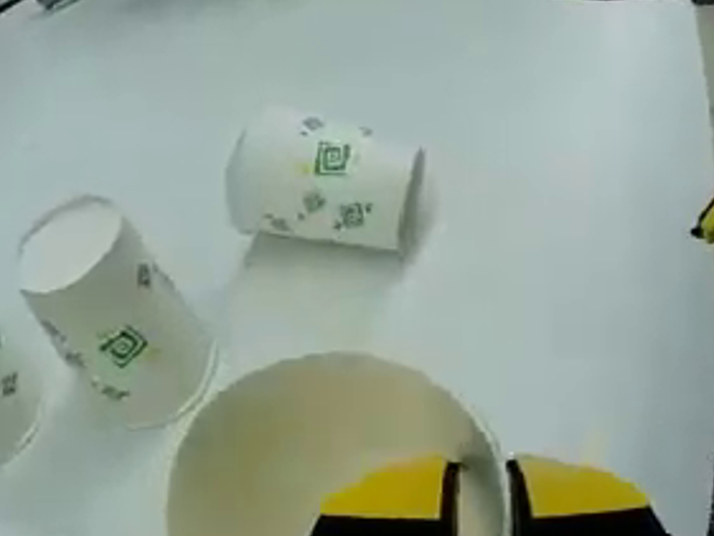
<question>Say whether the open-mouthed cup at pixel (318, 471) is located less than 240 millimeters from the camera that shot this. Return JSON.</question>
<answer>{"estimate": true}</answer>
<question>Work out how far the white table at pixel (489, 82) is from the camera's viewpoint. I need it in millimeters. Return JSON.</question>
<answer>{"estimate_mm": 385}</answer>
<question>Can you tell how far point (237, 54) is from the camera, in millimeters? Return JSON.</question>
<answer>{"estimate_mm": 475}</answer>
